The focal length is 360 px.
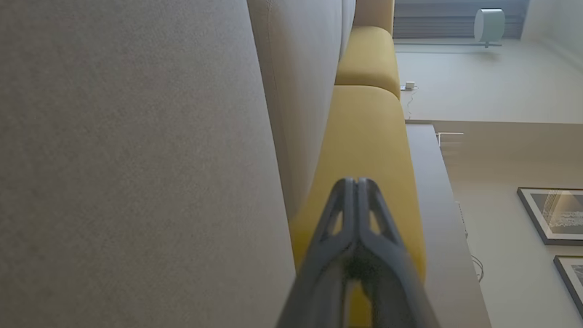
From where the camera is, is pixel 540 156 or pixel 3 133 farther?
pixel 540 156

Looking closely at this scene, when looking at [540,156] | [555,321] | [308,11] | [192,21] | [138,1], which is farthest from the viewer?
[540,156]

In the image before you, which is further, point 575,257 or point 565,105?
point 565,105

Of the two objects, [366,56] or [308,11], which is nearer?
[308,11]

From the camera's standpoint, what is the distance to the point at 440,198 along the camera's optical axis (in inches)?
55.55

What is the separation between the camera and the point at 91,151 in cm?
17.8

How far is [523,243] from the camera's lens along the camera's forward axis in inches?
58.47

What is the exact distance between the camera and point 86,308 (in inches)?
7.24

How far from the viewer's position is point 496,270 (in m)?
1.401

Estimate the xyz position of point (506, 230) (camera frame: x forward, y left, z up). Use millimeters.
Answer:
(1554, -996, -320)

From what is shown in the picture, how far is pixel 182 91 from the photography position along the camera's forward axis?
0.803ft

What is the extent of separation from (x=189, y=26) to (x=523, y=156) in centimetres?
217.0

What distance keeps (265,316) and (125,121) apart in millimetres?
327

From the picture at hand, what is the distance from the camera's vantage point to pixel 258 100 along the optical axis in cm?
40.1

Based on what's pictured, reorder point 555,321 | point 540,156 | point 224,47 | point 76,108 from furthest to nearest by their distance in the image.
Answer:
point 540,156
point 555,321
point 224,47
point 76,108

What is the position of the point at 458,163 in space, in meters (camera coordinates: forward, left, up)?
(1.987, -0.977, -0.002)

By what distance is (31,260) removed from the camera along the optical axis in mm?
156

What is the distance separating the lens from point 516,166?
6.259 ft

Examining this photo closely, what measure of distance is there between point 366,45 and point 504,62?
1296 mm

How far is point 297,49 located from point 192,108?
0.466 meters

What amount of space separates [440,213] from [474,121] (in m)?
0.798

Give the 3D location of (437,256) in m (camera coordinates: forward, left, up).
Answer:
(1.179, -0.493, -0.316)

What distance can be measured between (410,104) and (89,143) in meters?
2.075
